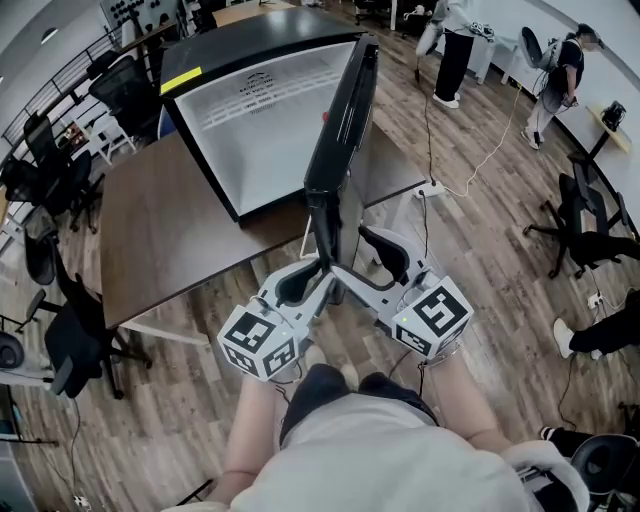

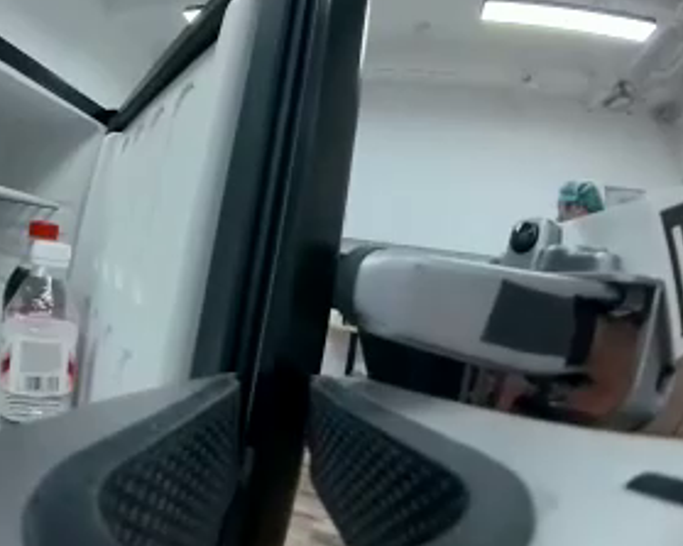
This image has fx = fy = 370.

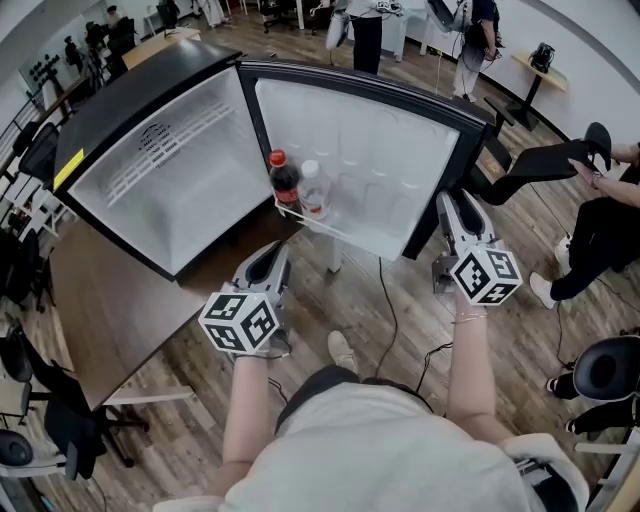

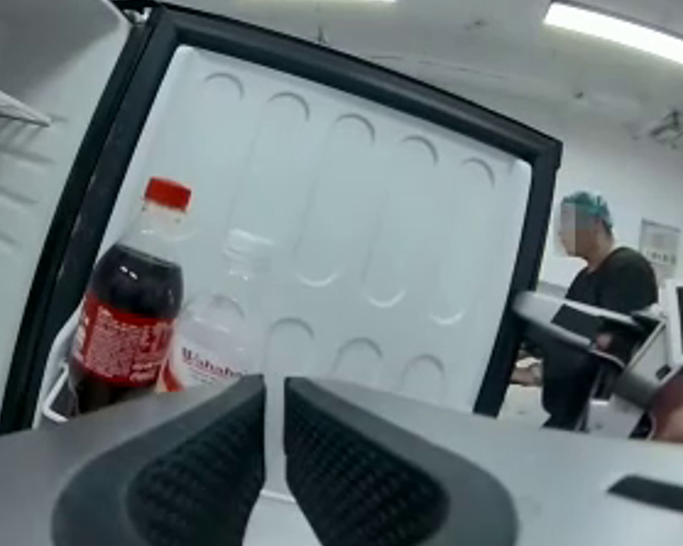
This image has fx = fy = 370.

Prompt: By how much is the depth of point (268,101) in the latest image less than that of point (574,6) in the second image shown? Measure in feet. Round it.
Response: 5

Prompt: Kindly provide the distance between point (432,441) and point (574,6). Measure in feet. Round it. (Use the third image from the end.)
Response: 10

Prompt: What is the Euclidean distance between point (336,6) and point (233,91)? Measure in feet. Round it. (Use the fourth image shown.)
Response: 11

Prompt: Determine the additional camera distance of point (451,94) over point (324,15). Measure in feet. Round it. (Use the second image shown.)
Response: 11

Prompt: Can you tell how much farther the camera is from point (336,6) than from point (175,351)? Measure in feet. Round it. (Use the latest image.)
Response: 9

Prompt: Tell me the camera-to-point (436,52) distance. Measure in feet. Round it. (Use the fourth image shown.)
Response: 10

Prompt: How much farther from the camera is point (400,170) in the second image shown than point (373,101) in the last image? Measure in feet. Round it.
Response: 11

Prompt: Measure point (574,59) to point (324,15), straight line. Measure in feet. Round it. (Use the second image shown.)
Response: 14

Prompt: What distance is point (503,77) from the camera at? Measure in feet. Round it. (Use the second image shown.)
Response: 11

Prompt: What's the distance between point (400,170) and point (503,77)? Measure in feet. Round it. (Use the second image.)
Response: 5

